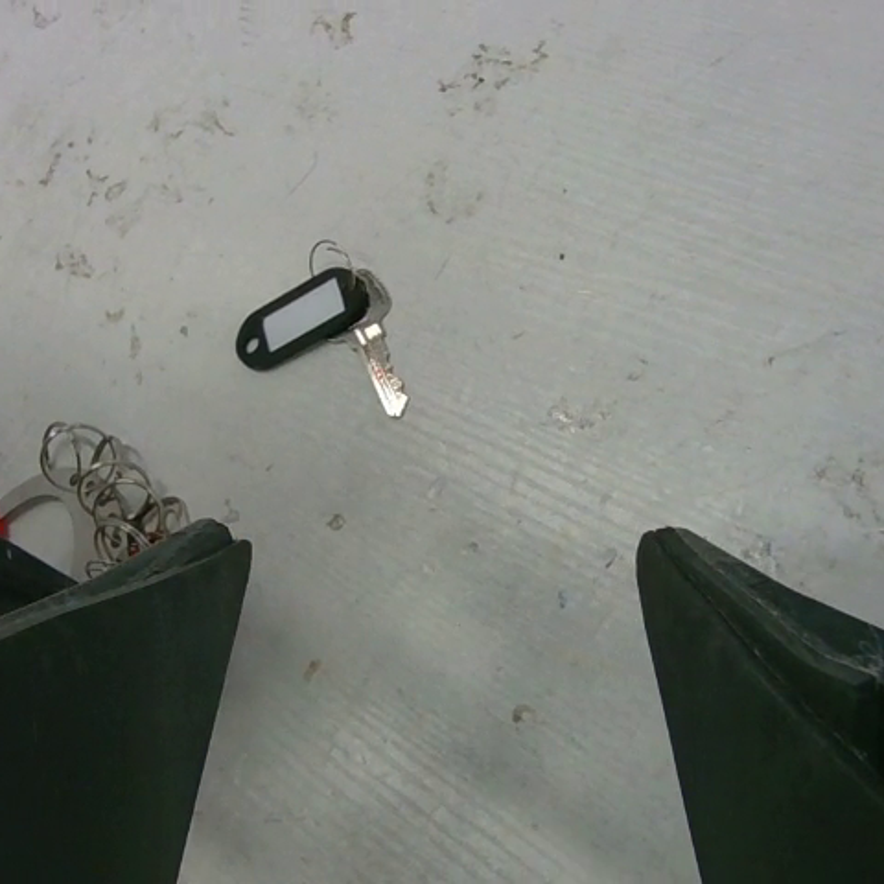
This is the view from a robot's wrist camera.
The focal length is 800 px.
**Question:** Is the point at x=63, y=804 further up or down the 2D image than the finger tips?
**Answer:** down

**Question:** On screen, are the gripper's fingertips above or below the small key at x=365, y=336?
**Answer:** below

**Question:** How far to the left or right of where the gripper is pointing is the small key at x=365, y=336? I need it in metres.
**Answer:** 0.025 m to the left

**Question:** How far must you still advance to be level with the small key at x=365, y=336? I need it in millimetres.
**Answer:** 107 mm

